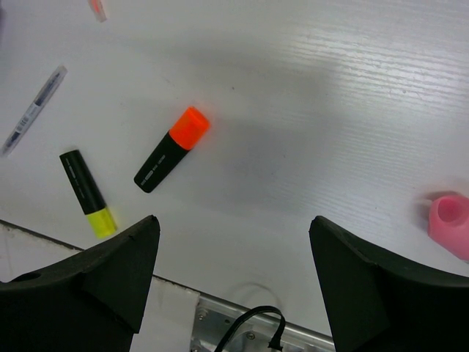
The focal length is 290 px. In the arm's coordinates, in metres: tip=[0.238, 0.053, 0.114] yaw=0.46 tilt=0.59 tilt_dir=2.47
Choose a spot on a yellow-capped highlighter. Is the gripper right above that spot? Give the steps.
Yellow-capped highlighter: at (86, 192)
Where the gripper would land: (274, 159)
Gap right in the picture ≈ -0.207 m
Gap up in the picture ≈ -0.048 m
Picture right, in the arm's axes = (cos(yaw), sin(yaw)) = (cos(0.46), sin(0.46)) = (0.896, 0.444)
Picture up, in the arm's axes = (-sin(yaw), cos(yaw)) = (-0.444, 0.896)
Move = gap right × picture right + gap up × picture up = -0.207 × (0.896, 0.444) + (-0.048) × (-0.444, 0.896) = (-0.164, -0.135) m
Target = tip + move = (0.238, 0.053) + (-0.164, -0.135) = (0.074, -0.082) m
Length of the move = √((-0.164)² + (-0.135)²) = 0.212 m
Lined up (within 0.02 m)? 0.212 ≥ 0.02, so no
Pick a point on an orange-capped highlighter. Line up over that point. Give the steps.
Orange-capped highlighter: at (193, 125)
Where the gripper would land: (274, 159)
Gap right in the picture ≈ -0.072 m
Gap up in the picture ≈ 0.031 m
Picture right, in the arm's axes = (cos(yaw), sin(yaw)) = (cos(0.46), sin(0.46)) = (0.896, 0.444)
Picture up, in the arm's axes = (-sin(yaw), cos(yaw)) = (-0.444, 0.896)
Move = gap right × picture right + gap up × picture up = -0.072 × (0.896, 0.444) + 0.031 × (-0.444, 0.896) = (-0.078, -0.004) m
Target = tip + move = (0.238, 0.053) + (-0.078, -0.004) = (0.160, 0.049) m
Length of the move = √((-0.078)² + (-0.004)²) = 0.078 m
Lined up before moving (within 0.02 m)? 0.078 ≥ 0.02, so no
